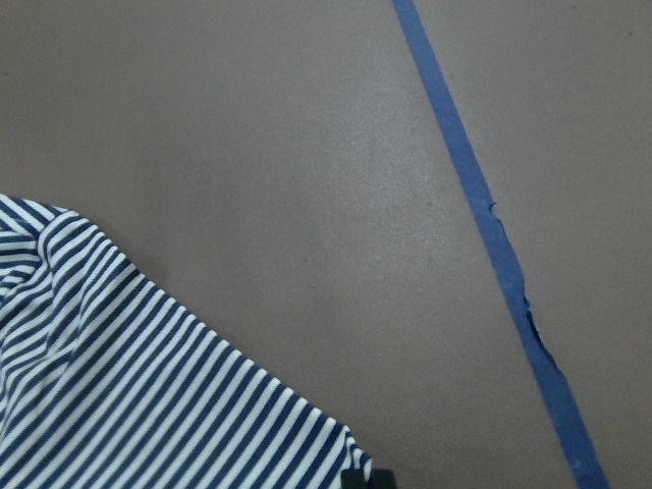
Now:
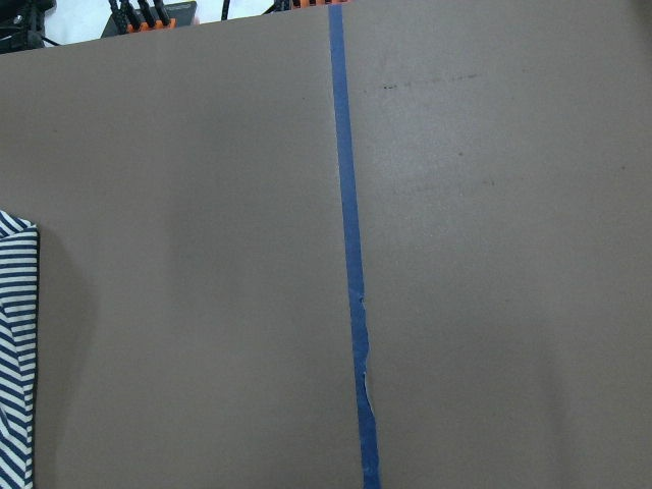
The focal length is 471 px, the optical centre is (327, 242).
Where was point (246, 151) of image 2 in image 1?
[276, 54]
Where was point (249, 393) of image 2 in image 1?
[348, 374]
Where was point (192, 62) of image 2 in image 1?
out of view
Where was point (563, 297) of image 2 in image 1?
out of view
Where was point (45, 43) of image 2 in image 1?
out of view
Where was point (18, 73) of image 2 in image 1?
out of view
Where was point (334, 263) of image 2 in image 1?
[436, 167]
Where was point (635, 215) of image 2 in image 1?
out of view
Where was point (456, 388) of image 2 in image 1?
out of view
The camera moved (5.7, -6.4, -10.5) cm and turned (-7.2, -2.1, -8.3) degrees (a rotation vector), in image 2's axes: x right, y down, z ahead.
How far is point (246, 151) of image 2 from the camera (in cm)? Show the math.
In image 1: (276, 54)
Lens distortion: small
Without the rotation = (276, 54) rotated by (7.2, 2.1, 8.3) degrees = (324, -23)
Shift in y = -23 - 151 = -174 px
Pixels from centre = -23 - 242 = -265 px
Depth = (focal length × move down - pixels from centre × move ahead) / shift = (471 × (-6.4) - (-265) × (-10.5)) / (-174) = (-3014.4 - 2782.5) / (-174) = -5796.9 / (-174) = 33.3 cm
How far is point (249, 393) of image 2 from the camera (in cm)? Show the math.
In image 1: (348, 374)
Lens distortion: small
Without the rotation = (348, 374) rotated by (7.2, 2.1, 8.3) degrees = (350, 315)
Shift in x = 350 - 249 = 101 px
Pixels from centre = 350 - 327 = 23 px
Depth = (focal length × move right - pixels from centre × move ahead) / shift = (471 × 5.7 - 23 × (-10.5)) / 101 = (2684.7 - (-241.5)) / 101 = 2926.2 / 101 = 29.0 cm
